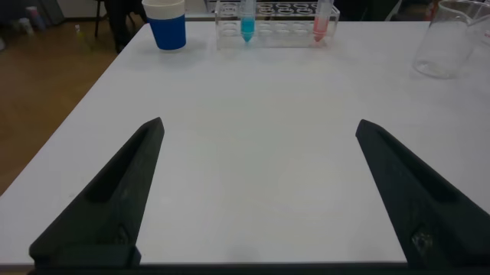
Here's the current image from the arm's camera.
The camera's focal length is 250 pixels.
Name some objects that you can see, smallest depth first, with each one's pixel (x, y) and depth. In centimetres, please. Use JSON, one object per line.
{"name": "glass beaker", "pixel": [457, 26], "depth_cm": 36.6}
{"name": "blue and white cup", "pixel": [166, 18], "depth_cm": 44.5}
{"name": "tube with blue liquid", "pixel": [247, 15], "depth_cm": 47.1}
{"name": "tube with red liquid", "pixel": [318, 35], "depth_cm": 49.8}
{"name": "clear plastic tube rack", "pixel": [277, 24], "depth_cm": 51.3}

